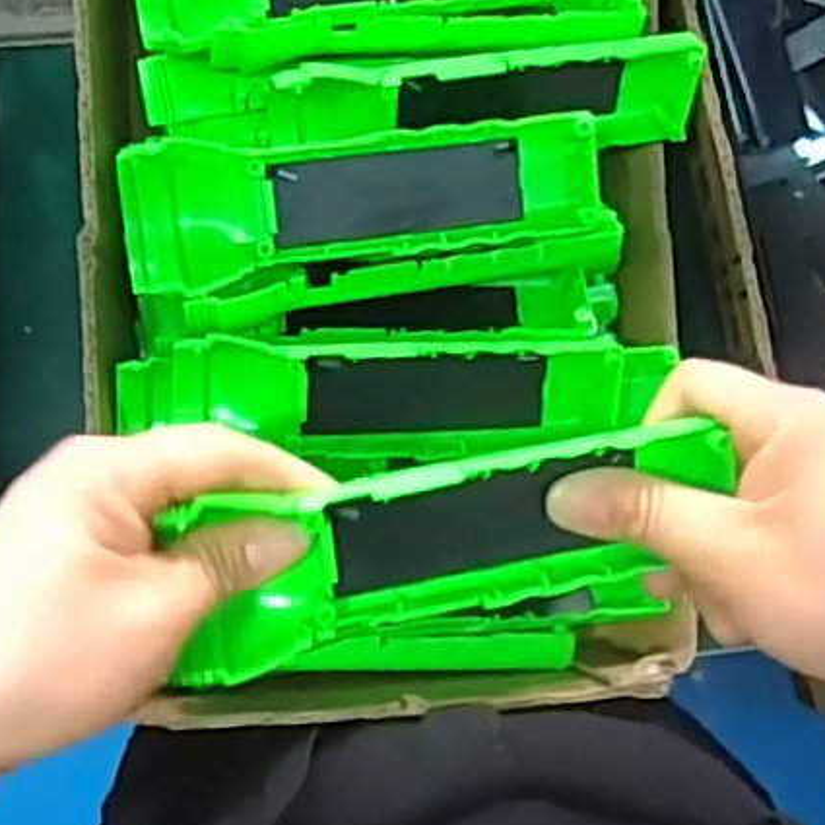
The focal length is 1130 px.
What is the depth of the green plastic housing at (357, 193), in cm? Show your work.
Endpoints: (121, 220), (601, 190)
Real size ≈ 17.2 cm
Size in the image = sqrt((601 - 121)^2 + (220 - 190)^2) = 481 px
Depth = focal length * real size / size in the image = 1130 * 17.2 / 481 = 40.4 cm
